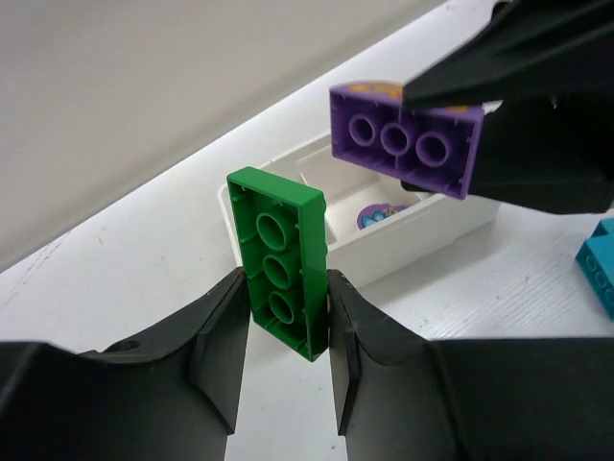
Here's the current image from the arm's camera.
Operator: How far are pixel column 354, row 251 and pixel column 88, row 313 from each other in inches? Answer in a sentence.
Robot: My estimate is 14.5 inches.
Operator: Pixel column 49, row 262 vs pixel column 354, row 251: how much deeper into the scene is the first in inches? Tell me briefly.
Robot: Just about 9.4 inches.
Operator: What's the distance from my viewpoint to pixel column 120, row 77 in inches? Answer in a sentence.
Robot: It's roughly 20.2 inches from the lens.
Operator: Report the point-to-point distance between pixel column 61, row 273 and pixel column 292, row 127. Give it in inches. Tell me briefly.
Robot: roughly 15.8 inches
